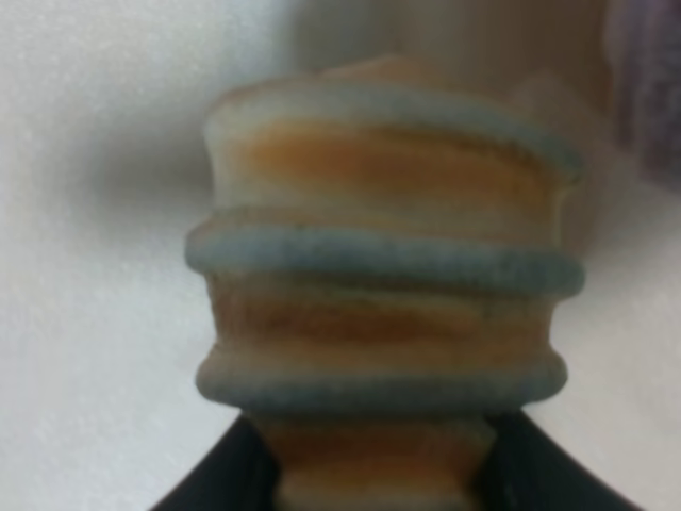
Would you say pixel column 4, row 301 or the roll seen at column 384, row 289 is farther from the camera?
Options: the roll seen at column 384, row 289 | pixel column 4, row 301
pixel column 4, row 301
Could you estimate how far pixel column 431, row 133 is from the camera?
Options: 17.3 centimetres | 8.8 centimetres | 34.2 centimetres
8.8 centimetres
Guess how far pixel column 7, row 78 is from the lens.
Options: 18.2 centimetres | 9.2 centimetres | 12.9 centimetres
12.9 centimetres
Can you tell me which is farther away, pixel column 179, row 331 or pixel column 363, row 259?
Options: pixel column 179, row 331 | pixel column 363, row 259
pixel column 179, row 331
